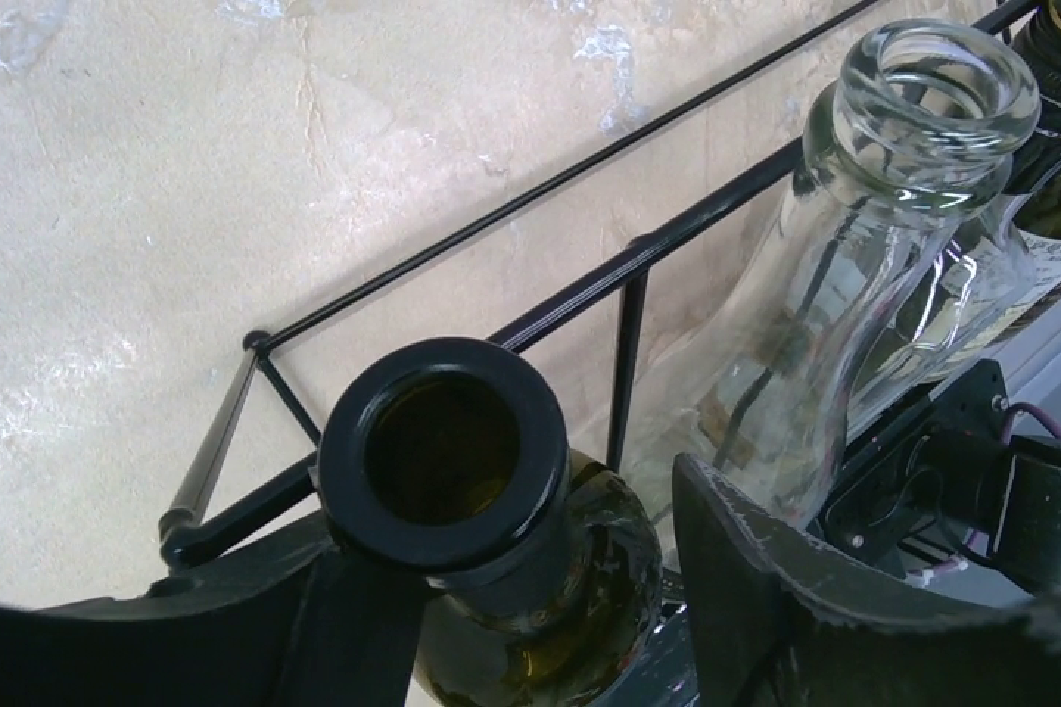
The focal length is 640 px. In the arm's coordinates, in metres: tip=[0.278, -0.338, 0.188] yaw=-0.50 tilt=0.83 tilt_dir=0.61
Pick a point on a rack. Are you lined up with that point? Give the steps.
Rack: pixel (198, 538)
Going straight down, the gripper lands at: (413, 367)
Error right in the picture ≈ -0.069 m
Error up in the picture ≈ 0.006 m (measured in the arm's xy plane; from this camera angle, the point appears below the landing spot)
Picture right, in the arm's axes = (cos(yaw), sin(yaw)) = (cos(-0.50), sin(-0.50)) = (0.878, -0.479)
Picture up, in the arm's axes = (-sin(yaw), cos(yaw)) = (0.479, 0.878)
Move = error right · picture right + error up · picture up = -0.069 · (0.878, -0.479) + 0.006 · (0.479, 0.878) = (-0.058, 0.038) m
Target = tip + move = (0.278, -0.338) + (-0.058, 0.038) = (0.220, -0.300) m
Length of the move = √((-0.058)² + 0.038²) = 0.069 m
Lined up (within 0.02 m)? 0.069 ≥ 0.02, so no
